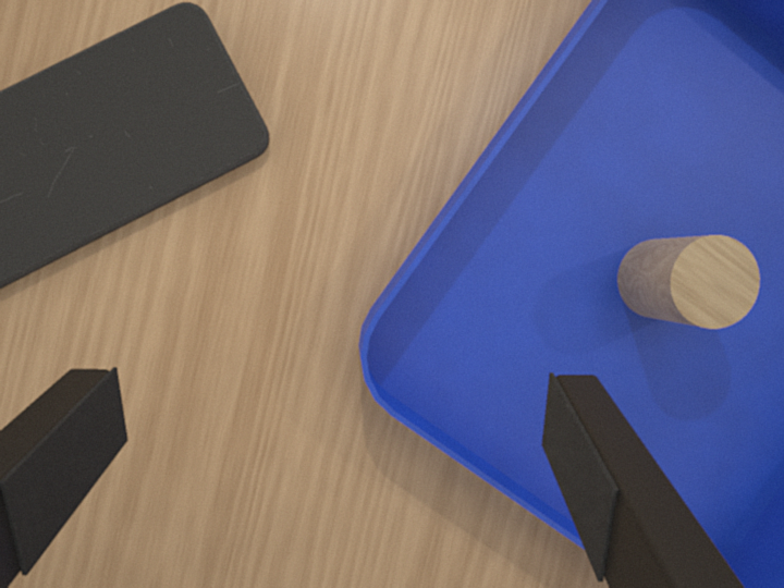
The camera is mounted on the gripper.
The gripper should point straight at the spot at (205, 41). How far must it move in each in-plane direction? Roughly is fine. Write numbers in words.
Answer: left by seventy-one millimetres and up by seventy-three millimetres
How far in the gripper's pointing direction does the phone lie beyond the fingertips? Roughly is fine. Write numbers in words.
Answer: one hundred seventy-one millimetres
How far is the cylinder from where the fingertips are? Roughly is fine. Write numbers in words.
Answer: one hundred eighty-seven millimetres
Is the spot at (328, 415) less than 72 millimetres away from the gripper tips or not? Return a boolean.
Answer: false
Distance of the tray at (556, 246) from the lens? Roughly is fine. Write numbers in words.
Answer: two hundred eighty-three millimetres
